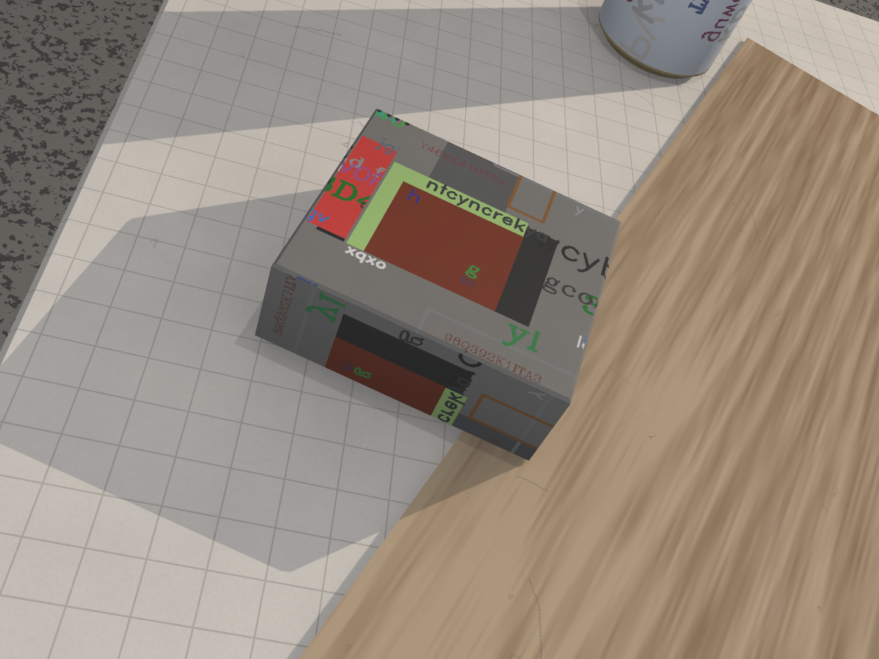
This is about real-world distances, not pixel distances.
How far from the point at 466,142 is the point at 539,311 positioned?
0.10 meters

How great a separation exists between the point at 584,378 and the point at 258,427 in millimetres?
95

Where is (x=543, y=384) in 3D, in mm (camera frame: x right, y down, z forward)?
(25, 13, 219)

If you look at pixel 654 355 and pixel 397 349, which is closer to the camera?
pixel 397 349

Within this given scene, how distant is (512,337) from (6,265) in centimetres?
102.8

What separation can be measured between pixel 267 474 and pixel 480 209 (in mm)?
91

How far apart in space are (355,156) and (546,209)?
55 mm

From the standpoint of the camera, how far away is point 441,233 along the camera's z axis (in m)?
0.24

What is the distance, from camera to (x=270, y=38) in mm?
320

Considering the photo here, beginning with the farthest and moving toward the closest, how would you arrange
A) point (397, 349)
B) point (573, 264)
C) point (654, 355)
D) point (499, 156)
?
1. point (499, 156)
2. point (654, 355)
3. point (573, 264)
4. point (397, 349)

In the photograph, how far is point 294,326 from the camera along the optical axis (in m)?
0.23

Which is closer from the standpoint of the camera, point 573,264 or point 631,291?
point 573,264

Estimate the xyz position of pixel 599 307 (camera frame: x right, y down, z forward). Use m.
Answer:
(0.049, -0.007, 0.283)

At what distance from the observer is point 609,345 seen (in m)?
0.28

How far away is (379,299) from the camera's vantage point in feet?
0.72

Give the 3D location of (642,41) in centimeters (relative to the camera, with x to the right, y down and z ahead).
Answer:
(8.1, -11.5, 36.9)

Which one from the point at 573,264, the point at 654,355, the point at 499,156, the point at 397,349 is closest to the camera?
the point at 397,349

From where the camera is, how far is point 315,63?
319 millimetres

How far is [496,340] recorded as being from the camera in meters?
0.22

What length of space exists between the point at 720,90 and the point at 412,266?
0.22 meters

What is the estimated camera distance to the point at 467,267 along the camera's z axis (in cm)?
23.6

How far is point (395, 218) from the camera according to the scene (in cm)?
23.9

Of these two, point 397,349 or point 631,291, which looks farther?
point 631,291
